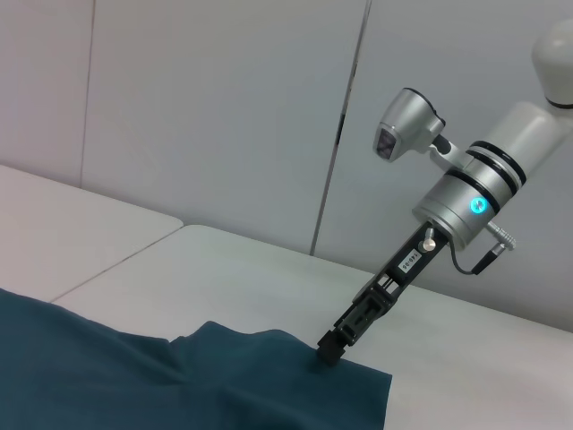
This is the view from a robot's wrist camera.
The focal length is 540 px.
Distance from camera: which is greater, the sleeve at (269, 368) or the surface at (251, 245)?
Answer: The surface at (251, 245).
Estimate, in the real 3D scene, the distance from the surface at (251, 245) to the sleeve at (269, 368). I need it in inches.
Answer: 12.2 inches.
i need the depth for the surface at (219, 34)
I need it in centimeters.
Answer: 75.0 centimeters.
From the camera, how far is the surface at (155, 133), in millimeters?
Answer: 816 millimeters.
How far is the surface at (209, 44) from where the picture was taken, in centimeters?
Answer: 75.8 centimeters.
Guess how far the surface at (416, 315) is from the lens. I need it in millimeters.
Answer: 663 millimeters.
